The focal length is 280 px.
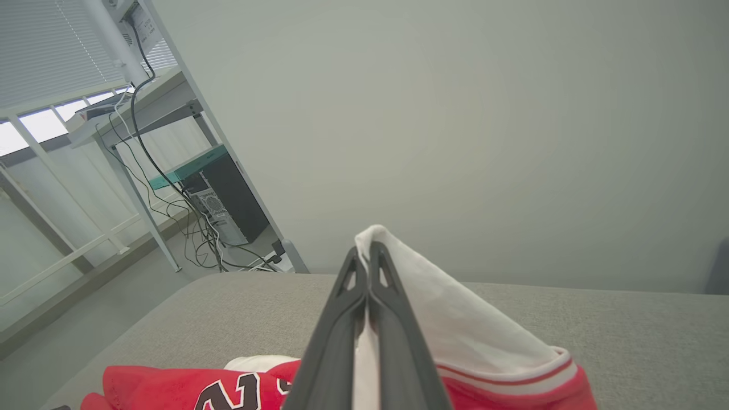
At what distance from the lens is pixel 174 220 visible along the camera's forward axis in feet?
5.265

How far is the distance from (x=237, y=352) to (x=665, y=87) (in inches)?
23.75

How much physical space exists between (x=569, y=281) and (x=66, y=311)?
1942 millimetres

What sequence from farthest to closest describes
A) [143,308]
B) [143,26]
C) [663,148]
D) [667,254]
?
1. [143,308]
2. [143,26]
3. [667,254]
4. [663,148]

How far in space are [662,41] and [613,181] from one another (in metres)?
0.187

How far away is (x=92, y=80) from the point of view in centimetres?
135.4

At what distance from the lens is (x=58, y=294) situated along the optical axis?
4.111ft

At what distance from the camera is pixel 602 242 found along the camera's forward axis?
0.457 meters

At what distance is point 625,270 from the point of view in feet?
1.528

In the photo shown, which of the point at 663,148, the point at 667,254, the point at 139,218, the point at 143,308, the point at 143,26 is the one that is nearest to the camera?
the point at 663,148

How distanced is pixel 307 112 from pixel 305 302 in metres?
0.342

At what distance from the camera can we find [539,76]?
1.203 ft

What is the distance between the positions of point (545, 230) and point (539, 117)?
20.6 centimetres

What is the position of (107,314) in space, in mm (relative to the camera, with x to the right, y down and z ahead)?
(-1072, 471, 1137)

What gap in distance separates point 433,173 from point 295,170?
0.304 meters

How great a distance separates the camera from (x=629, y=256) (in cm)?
45.0

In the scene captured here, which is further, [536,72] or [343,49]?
[343,49]

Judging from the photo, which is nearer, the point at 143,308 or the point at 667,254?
the point at 667,254

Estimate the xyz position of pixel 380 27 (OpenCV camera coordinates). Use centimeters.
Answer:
(2.6, -25.3, 40.1)

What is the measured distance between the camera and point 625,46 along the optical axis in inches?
12.38

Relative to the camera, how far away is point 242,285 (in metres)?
0.475

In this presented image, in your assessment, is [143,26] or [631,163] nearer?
[631,163]

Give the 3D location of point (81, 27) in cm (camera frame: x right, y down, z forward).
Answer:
(-141.6, -88.3, 132.5)
